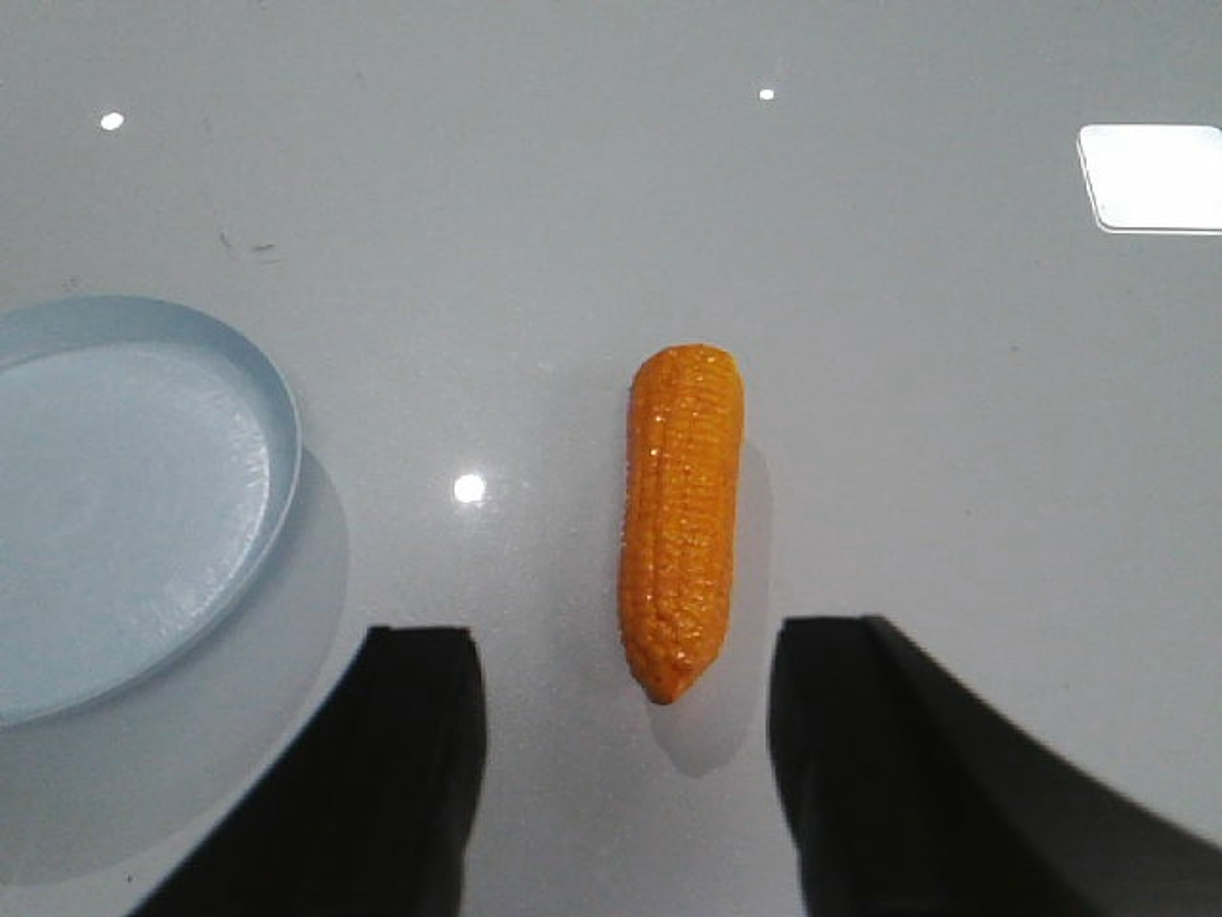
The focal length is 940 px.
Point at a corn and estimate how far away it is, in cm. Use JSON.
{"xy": [684, 411], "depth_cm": 34.1}
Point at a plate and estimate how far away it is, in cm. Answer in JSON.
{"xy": [149, 430], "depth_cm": 40.4}
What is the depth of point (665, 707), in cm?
32.6
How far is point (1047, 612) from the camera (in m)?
0.337
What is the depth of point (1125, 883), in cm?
6.8
